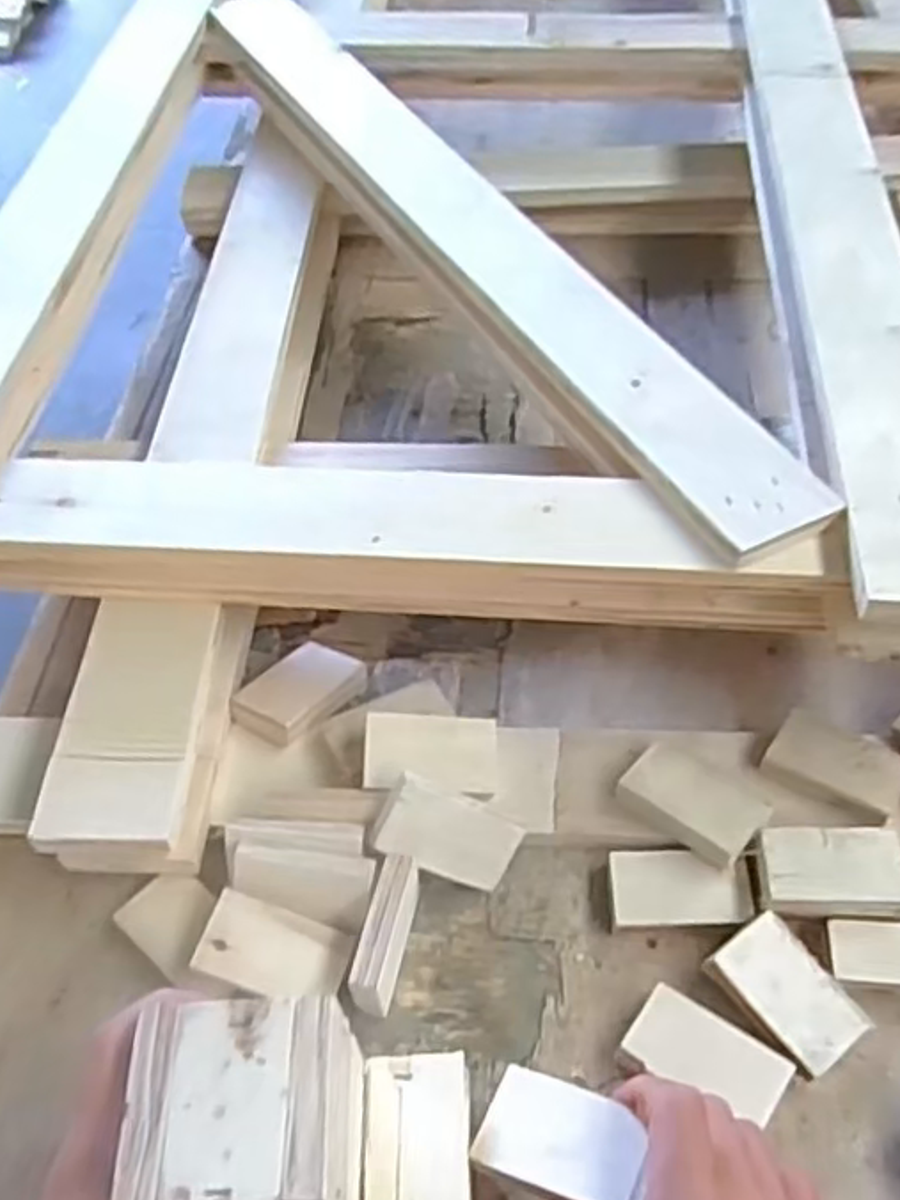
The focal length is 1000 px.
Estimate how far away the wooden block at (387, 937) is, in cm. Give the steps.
Edges: (406, 858), (363, 1013)
Physical size ≈ 8.1 cm
Apparent size = √((406 − 363)² + (1013 − 858)²) = 161 px
Distance from the camera = focal length × physical size ÷ apparent size = 1000 × 8.1 ÷ 161 = 50.3 cm
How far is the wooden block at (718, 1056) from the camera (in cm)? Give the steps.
Edges: (636, 1016), (780, 1102)
Physical size ≈ 7.9 cm
Apparent size = √((780 − 636)² + (1102 − 1016)²) = 168 px
Distance from the camera = focal length × physical size ÷ apparent size = 1000 × 7.9 ÷ 168 = 47.0 cm
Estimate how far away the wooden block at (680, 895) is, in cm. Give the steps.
Edges: (607, 891), (750, 886)
Physical size ≈ 7.4 cm
Apparent size = √((750 − 607)² + (891 − 886)²) = 143 px
Distance from the camera = focal length × physical size ÷ apparent size = 1000 × 7.4 ÷ 143 = 51.7 cm
